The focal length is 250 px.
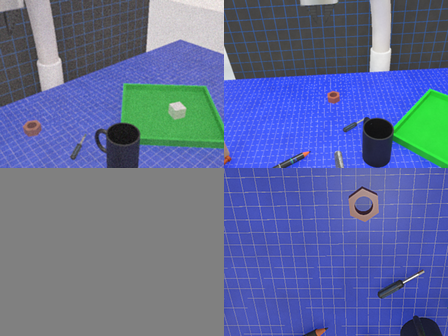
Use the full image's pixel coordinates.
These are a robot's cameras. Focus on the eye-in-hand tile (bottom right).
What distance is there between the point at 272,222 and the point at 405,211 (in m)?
0.192

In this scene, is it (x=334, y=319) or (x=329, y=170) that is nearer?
(x=329, y=170)

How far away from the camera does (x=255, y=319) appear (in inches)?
17.47

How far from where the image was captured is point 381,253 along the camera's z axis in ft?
1.229

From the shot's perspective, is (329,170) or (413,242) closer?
(329,170)

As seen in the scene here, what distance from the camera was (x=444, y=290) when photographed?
39.2 cm

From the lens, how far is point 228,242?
38.7 centimetres

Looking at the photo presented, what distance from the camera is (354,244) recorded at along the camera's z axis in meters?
0.372

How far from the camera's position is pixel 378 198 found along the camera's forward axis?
13.47 inches

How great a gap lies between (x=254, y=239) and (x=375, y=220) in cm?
18.3

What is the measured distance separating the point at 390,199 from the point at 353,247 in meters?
0.088

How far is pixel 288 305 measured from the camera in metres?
0.426

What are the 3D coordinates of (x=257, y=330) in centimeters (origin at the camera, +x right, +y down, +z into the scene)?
(-14.4, 14.4, 45.4)

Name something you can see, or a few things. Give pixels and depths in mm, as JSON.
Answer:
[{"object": "nut", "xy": [369, 212], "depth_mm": 335}, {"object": "screwdriver", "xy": [396, 285], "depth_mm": 380}]

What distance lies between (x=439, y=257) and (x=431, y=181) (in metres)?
0.115

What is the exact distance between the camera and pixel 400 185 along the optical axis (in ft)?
1.092

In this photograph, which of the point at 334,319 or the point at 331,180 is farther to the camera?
the point at 334,319

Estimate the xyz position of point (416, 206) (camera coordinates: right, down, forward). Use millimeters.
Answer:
(113, -64, 342)
